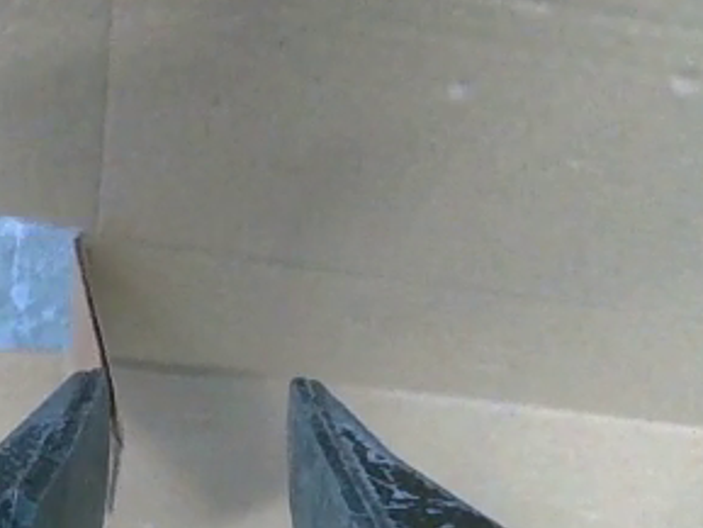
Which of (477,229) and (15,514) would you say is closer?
(15,514)

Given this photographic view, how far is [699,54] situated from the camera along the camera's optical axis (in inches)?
5.17

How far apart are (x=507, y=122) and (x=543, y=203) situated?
1.9 cm

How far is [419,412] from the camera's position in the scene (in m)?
0.186

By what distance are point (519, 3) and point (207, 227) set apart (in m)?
0.058

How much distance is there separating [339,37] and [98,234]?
0.169ft

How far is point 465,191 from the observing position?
0.149m

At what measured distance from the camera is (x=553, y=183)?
0.488 feet

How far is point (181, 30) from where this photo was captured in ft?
0.418

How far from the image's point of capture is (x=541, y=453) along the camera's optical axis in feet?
0.657

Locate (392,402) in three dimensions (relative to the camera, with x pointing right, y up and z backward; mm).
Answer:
(7, -26, -183)

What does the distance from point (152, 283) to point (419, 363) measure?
53mm

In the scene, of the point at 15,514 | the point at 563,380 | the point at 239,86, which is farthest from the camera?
the point at 563,380

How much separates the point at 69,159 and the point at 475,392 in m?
0.090

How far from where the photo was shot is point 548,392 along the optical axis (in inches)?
7.44

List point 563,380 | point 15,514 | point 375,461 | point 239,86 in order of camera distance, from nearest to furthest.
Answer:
point 15,514 < point 375,461 < point 239,86 < point 563,380

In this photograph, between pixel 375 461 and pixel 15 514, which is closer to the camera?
pixel 15 514

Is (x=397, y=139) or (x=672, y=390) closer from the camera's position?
(x=397, y=139)

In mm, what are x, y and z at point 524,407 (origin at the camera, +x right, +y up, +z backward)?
(33, -28, -191)

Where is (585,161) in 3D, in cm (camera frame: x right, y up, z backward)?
(3.3, 1.5, -14.5)

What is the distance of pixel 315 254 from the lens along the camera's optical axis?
15.6cm

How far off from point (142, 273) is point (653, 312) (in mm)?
90

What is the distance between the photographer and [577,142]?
142 mm
